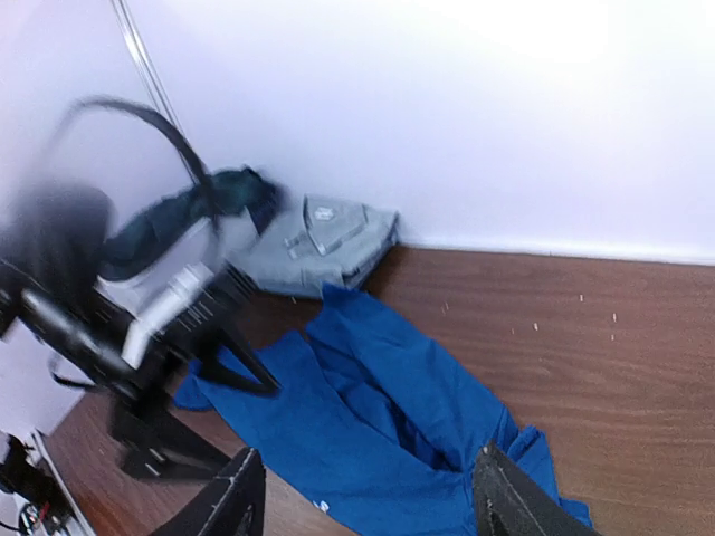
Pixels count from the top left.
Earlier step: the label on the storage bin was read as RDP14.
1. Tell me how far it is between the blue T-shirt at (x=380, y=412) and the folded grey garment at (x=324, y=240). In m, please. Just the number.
0.358
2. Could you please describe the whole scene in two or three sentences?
A blue garment lies loosely spread on a brown wood-grain surface in front of a plain pale wall. A folded grey item and a dark green cloth are towards the back, while a blurred black robot arm comes in from the left. Two dark gripper fingers are visible at the bottom edge.
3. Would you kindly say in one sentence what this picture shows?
A blurred black robot arm reaches over a blue garment spread on a wooden surface, with a folded grey garment behind it.
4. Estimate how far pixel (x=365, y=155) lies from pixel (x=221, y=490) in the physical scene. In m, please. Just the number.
0.642
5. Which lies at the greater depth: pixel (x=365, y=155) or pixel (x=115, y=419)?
pixel (x=365, y=155)
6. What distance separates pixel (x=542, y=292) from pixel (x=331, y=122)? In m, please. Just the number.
0.455
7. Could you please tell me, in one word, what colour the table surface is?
Brown
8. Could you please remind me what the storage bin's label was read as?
The storage bin's label was read as RDP14.
